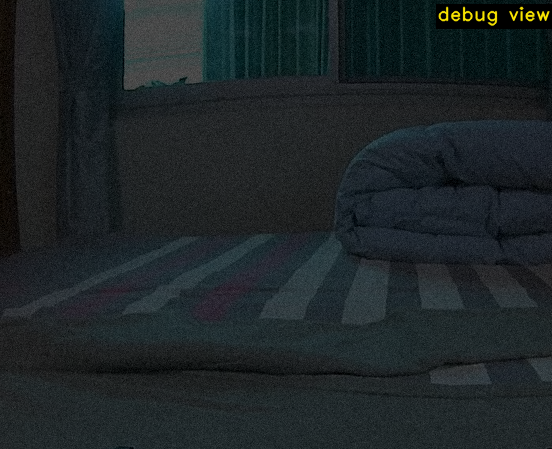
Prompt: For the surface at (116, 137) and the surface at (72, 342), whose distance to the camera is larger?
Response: The surface at (116, 137).

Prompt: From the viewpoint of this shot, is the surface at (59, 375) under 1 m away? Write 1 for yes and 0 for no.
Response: 1

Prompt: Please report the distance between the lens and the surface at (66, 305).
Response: 0.87 m.

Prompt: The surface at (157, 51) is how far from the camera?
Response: 2.19 m.

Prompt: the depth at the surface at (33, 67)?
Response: 2.13 m.

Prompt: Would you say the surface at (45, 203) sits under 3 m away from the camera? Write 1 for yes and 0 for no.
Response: 1

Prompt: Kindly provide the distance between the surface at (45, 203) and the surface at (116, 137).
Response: 0.39 m.

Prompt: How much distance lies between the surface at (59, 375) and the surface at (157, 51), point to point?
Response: 1.85 m.

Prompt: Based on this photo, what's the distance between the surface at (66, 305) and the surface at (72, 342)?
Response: 0.31 m.

